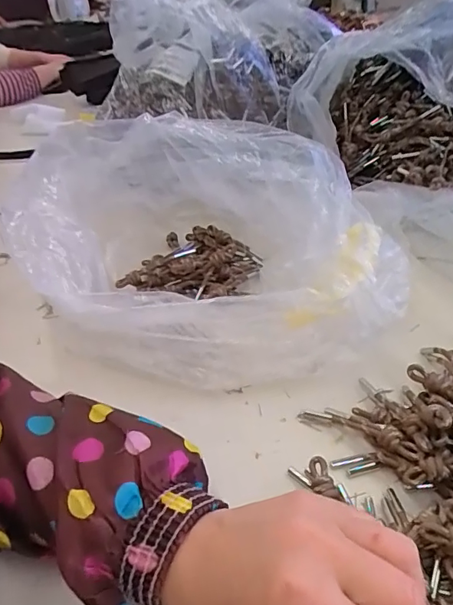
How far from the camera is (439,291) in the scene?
499mm

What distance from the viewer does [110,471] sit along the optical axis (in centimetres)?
25.1

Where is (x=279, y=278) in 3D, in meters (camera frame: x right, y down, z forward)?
(0.051, -0.023, 0.460)

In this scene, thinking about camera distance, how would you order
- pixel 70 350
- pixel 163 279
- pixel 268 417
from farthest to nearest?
pixel 163 279 → pixel 70 350 → pixel 268 417

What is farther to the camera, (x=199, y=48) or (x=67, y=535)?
(x=199, y=48)

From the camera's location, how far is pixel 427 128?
1.993ft

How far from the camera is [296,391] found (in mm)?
403

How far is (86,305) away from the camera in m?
0.44

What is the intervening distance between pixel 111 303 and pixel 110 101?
1.420 feet

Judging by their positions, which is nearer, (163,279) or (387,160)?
(163,279)

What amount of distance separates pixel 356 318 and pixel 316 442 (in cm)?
10.3

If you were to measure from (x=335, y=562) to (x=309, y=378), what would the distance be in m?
0.22

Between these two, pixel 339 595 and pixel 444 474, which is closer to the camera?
pixel 339 595

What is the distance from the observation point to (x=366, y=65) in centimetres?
72.5

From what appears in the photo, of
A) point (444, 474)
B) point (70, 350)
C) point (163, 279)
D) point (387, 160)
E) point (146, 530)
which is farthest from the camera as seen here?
point (387, 160)

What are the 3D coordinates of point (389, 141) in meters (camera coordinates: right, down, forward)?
(0.226, -0.223, 0.656)

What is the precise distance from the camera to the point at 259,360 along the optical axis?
0.40 m

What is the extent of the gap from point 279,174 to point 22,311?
1.043 feet

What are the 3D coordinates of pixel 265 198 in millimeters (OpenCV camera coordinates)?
(42, -112, 507)

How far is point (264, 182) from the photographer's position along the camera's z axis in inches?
19.25

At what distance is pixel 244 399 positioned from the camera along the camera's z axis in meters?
0.40

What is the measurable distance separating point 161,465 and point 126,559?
0.05 m

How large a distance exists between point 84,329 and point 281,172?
9.75 inches
